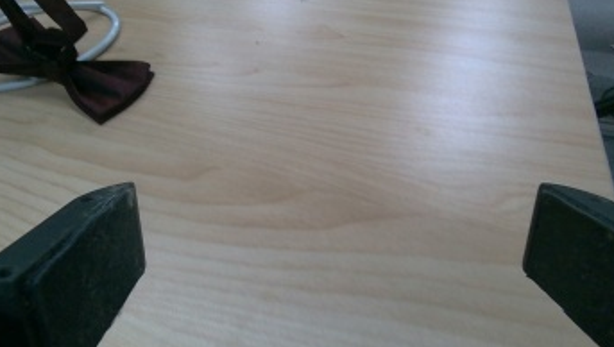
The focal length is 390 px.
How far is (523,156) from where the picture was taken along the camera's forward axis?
8.29 inches

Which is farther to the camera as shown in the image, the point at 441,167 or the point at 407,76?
the point at 407,76

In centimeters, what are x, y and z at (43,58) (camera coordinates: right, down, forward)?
(-16.9, -7.4, 24.5)

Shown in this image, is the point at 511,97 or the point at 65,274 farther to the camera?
the point at 511,97

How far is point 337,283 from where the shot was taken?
16.5 cm

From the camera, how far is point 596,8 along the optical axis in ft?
5.33

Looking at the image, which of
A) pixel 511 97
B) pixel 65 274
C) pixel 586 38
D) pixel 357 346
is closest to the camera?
pixel 65 274

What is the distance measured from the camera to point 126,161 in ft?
0.72

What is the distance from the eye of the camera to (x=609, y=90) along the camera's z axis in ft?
4.10

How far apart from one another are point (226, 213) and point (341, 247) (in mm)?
59

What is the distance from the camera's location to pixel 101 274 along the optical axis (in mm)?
73

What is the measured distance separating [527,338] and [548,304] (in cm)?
1.9

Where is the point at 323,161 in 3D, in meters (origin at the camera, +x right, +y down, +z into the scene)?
(0.009, -0.006, 0.213)

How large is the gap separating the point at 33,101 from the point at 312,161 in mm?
202

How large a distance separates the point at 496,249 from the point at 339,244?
0.229 feet

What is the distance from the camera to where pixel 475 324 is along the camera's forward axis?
5.96 inches

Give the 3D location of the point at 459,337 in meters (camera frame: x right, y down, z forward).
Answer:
(0.058, 0.063, 0.149)

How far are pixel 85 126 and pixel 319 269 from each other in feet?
0.58

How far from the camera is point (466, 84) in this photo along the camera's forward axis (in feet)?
0.84

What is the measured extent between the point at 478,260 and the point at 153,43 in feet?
0.92

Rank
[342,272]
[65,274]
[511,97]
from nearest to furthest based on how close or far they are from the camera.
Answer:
[65,274], [342,272], [511,97]

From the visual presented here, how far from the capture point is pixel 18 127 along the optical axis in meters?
0.24

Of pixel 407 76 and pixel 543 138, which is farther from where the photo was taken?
pixel 407 76
